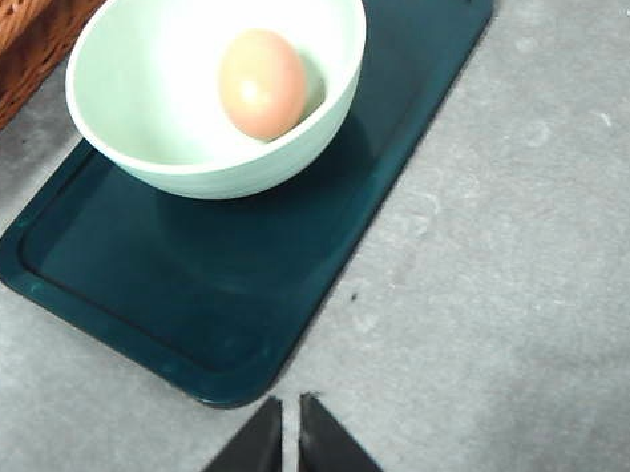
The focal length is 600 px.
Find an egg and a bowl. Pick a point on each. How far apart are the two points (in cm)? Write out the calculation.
Egg: at (261, 69), depth ≈ 27.2 cm
Bowl: at (146, 56), depth ≈ 30.0 cm
Offset in the image plane ≈ 6.0 cm
Depth offset = 30.0 - 27.2 = 2.8 cm
Straight-line distance = sqrt(offset in the image plane^2 + depth offset^2) = sqrt(6.0^2 + 2.8^2) = 6.6 cm
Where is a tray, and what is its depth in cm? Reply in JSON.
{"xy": [205, 291], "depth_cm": 27.5}
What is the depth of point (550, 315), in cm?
24.5
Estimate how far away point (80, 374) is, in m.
0.271
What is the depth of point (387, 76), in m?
0.310
